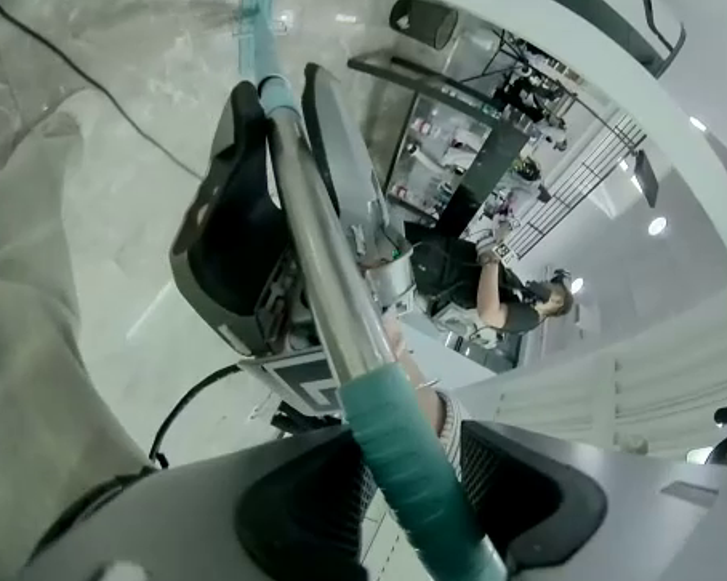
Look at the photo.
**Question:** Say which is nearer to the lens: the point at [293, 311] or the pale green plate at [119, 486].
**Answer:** I can't spot any pale green plate.

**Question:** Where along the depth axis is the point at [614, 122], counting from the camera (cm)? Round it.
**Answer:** 276 cm

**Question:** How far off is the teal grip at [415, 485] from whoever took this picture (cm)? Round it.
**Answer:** 7 cm

